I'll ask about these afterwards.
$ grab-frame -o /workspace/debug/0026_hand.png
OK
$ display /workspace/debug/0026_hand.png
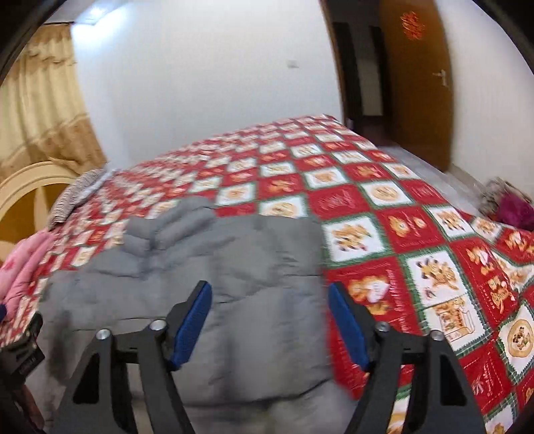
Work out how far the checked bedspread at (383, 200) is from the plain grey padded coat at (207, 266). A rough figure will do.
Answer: Around 30 cm
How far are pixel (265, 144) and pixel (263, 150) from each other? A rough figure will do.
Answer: Around 6 cm
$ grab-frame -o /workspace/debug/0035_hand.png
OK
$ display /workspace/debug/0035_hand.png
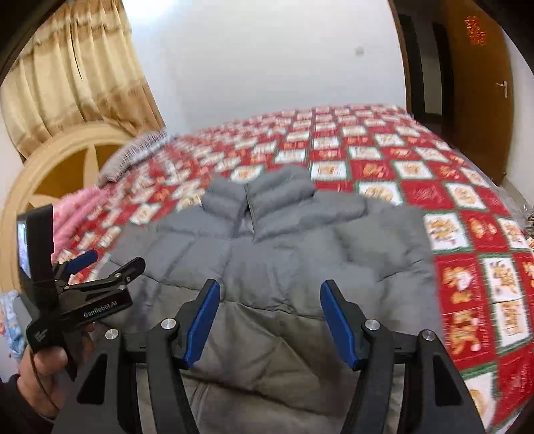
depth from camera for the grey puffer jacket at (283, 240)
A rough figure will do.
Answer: Around 26 cm
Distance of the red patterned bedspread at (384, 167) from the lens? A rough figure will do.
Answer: Around 38 cm
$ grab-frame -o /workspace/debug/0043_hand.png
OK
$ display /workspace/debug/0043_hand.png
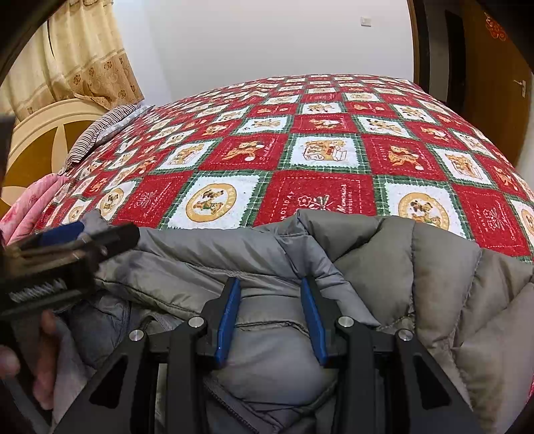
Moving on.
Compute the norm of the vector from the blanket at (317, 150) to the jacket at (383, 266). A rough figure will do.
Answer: Around 16 cm
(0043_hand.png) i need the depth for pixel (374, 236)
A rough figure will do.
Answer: Around 10 cm
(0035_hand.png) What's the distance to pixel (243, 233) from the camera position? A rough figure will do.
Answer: Around 31 cm
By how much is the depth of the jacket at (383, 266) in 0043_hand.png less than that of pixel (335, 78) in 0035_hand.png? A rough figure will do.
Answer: 141 cm
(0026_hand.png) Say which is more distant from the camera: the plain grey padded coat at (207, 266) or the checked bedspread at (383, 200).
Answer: The checked bedspread
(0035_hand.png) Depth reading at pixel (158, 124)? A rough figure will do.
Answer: Around 159 cm
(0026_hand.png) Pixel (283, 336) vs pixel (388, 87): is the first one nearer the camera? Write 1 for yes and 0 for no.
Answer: 1
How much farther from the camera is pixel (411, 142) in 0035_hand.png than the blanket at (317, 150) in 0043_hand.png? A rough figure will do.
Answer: 23 cm
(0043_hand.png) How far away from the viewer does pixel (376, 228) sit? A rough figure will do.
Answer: Around 11 cm
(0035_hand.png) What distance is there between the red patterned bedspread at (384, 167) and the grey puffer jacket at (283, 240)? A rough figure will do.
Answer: Around 30 cm
